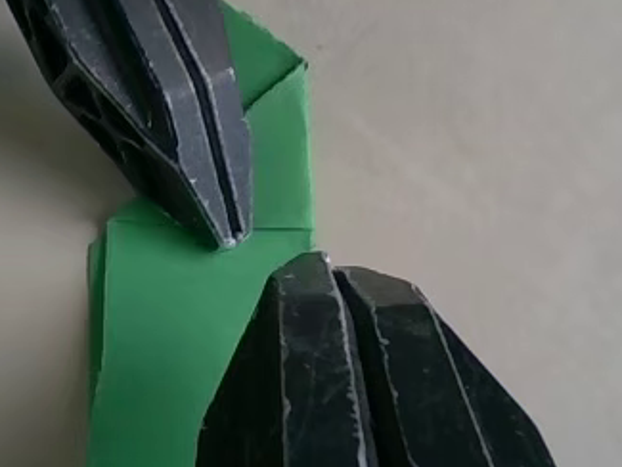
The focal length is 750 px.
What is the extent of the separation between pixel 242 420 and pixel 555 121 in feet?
0.430

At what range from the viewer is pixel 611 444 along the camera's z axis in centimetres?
13.0

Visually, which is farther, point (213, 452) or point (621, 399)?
point (621, 399)

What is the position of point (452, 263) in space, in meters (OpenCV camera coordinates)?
(0.027, 0.006, 0.145)

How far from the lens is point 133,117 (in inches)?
4.80

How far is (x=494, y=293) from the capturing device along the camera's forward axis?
0.143 m

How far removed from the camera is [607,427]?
131 millimetres

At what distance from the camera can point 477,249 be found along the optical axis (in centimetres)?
14.8

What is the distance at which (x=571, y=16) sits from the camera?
201 mm

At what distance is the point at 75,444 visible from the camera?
11.4cm

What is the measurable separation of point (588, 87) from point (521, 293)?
0.069m

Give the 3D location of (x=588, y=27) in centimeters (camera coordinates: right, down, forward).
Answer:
(7.4, -5.5, 20.0)

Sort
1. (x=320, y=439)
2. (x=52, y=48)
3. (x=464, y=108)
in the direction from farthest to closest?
(x=464, y=108) → (x=52, y=48) → (x=320, y=439)

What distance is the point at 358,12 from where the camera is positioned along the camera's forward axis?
18.5 cm

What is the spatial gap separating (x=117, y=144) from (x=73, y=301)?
2.8 cm

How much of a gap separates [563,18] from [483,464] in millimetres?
165

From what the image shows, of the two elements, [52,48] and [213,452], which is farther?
[52,48]

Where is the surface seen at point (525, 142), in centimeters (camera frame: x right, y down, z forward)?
(4.8, -2.0, 16.8)

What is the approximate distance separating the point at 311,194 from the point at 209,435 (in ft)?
0.274

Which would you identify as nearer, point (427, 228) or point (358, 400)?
point (358, 400)

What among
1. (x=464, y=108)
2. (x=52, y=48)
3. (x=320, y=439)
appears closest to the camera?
(x=320, y=439)

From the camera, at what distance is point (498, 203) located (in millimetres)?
156
